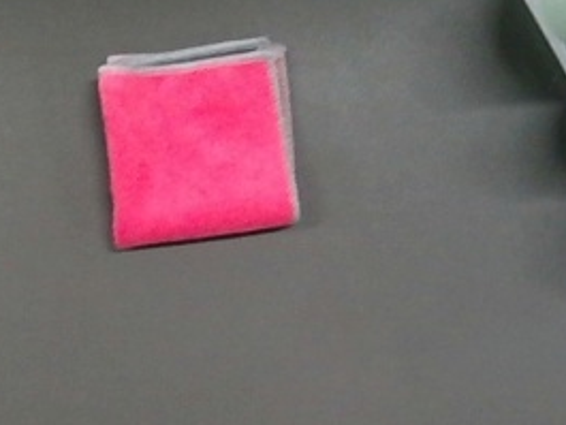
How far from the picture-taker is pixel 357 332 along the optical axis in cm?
57.2

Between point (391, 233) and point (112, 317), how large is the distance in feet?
0.649

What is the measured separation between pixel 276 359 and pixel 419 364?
0.099 m

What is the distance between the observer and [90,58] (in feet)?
1.812

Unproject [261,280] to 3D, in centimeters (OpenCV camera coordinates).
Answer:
(-1.5, 4.7, 56.4)

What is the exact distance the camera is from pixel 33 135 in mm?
546

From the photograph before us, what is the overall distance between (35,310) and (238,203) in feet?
0.509

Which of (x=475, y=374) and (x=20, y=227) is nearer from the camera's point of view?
(x=20, y=227)

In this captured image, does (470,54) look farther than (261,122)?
Yes

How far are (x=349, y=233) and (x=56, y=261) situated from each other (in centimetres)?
19.9

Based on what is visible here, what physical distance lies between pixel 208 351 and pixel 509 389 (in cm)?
21.1

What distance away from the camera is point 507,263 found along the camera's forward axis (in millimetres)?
585

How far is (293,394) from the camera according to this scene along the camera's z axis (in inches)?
22.26

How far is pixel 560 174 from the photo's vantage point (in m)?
0.590

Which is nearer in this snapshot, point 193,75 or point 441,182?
point 193,75

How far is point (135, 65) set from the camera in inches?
21.43

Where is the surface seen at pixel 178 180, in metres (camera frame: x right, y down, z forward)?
(-0.068, -0.020, 0.538)

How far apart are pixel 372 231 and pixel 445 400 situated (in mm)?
128

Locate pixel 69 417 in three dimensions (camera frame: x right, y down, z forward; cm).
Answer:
(-14.7, 14.1, 54.6)

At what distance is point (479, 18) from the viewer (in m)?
0.585

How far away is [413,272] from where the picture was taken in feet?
1.893
